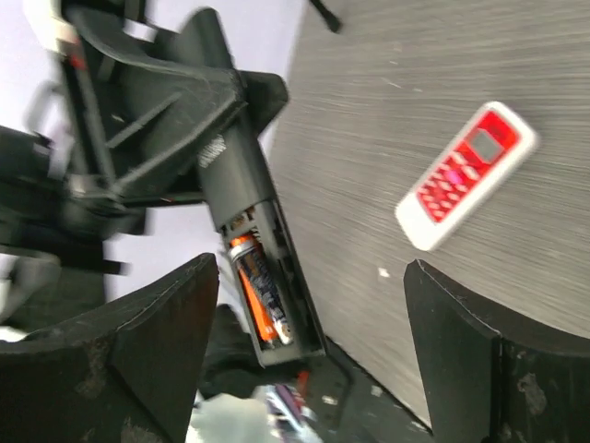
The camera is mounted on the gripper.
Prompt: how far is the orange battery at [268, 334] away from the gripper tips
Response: Around 32mm to the orange battery at [268, 334].

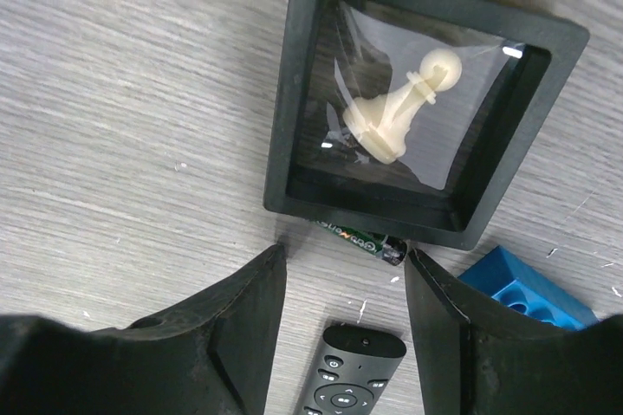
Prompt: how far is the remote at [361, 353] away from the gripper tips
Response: Around 52mm to the remote at [361, 353].

